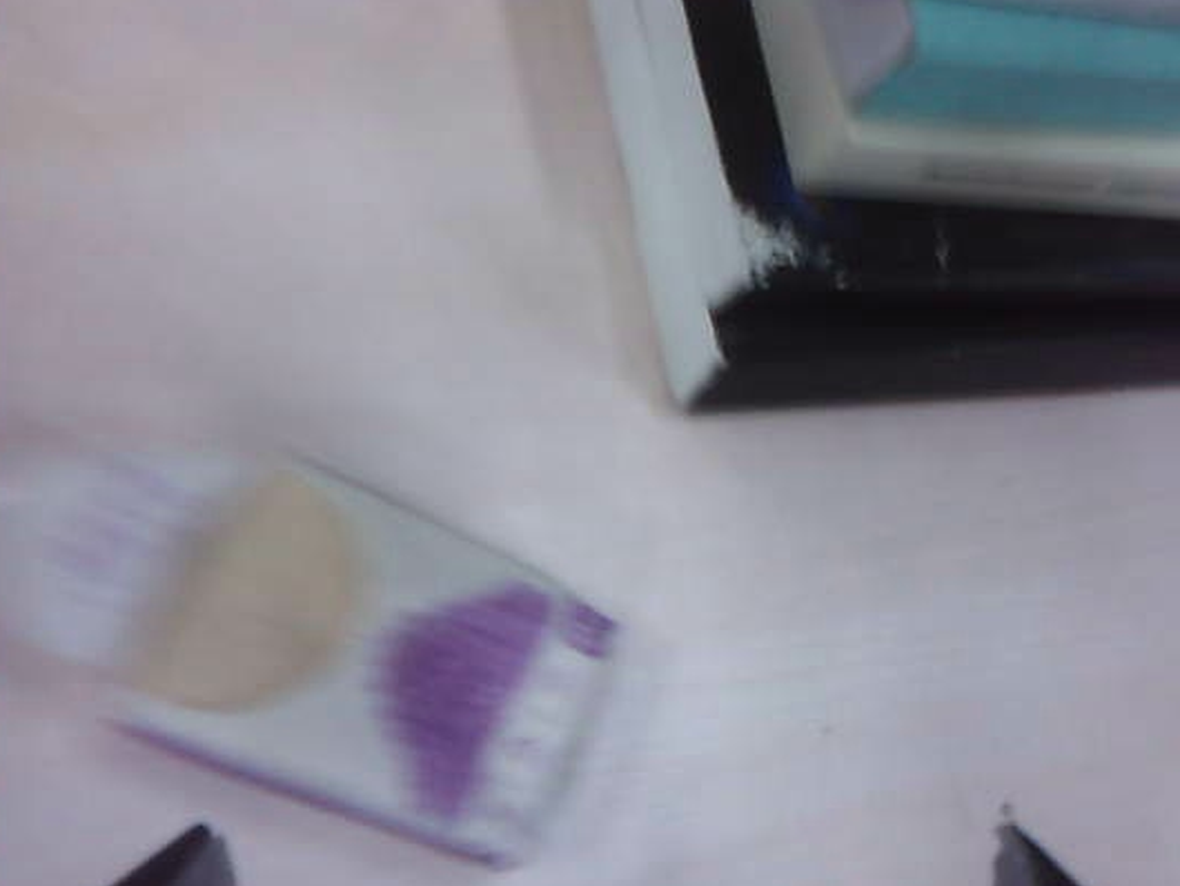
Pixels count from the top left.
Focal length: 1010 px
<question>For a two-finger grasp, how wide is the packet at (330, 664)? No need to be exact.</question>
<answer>around 2 inches</answer>
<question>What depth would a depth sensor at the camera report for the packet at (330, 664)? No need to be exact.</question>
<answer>around 7 inches</answer>
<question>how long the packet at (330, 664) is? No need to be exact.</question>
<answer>around 4 inches</answer>
